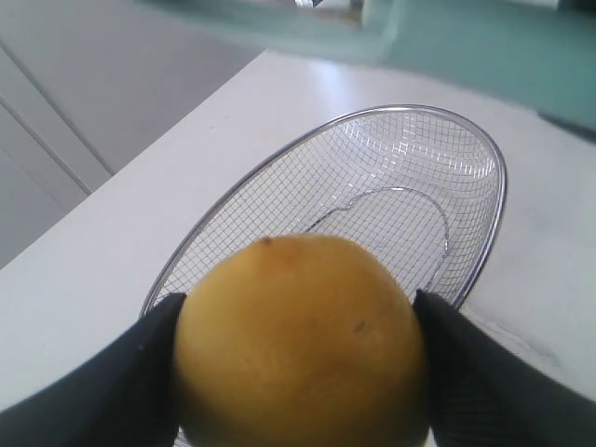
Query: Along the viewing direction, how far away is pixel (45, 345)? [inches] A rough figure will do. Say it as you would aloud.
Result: Eighteen inches
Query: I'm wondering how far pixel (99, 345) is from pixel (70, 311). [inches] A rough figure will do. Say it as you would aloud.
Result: Three inches
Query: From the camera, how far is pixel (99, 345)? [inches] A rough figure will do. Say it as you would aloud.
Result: Seventeen inches
